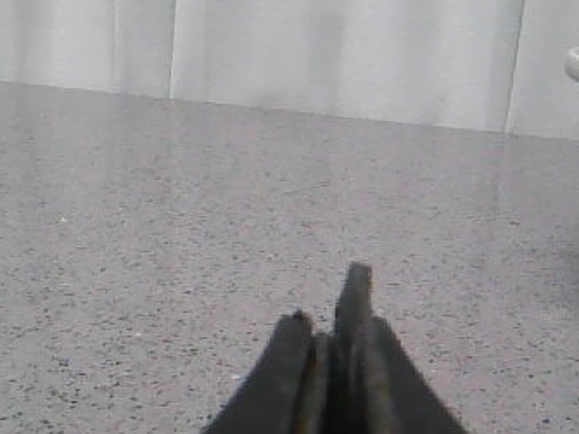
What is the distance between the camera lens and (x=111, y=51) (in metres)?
0.793

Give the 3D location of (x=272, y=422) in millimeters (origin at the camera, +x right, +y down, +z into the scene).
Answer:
(-2, 21, 88)

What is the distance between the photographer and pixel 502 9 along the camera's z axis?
0.726 m

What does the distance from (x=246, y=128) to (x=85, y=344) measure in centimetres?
38.8

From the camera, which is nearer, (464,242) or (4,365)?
(4,365)

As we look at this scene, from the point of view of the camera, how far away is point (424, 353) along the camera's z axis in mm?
355

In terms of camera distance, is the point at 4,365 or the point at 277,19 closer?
the point at 4,365

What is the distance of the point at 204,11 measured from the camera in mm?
762

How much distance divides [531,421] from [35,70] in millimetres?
637

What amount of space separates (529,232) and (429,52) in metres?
0.293

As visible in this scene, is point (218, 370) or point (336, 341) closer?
point (336, 341)

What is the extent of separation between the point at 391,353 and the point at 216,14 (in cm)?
68.8

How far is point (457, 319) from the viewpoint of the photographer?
15.31 inches

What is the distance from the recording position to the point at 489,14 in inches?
28.73

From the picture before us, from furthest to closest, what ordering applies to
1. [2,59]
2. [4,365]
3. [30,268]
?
[2,59] → [30,268] → [4,365]

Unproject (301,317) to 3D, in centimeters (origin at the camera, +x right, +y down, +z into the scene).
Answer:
(0.2, 1.4, 12.3)

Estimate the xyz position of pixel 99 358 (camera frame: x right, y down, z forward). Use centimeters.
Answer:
(-7.4, 5.5, 33.9)

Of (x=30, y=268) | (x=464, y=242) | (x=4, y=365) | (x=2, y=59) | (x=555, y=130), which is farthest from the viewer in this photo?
(x=2, y=59)

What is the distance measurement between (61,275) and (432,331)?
0.176 meters

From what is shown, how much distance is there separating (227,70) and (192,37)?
1.67 inches

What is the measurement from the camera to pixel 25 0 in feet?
2.583

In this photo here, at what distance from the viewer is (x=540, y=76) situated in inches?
29.17

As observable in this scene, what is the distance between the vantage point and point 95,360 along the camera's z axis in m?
0.338
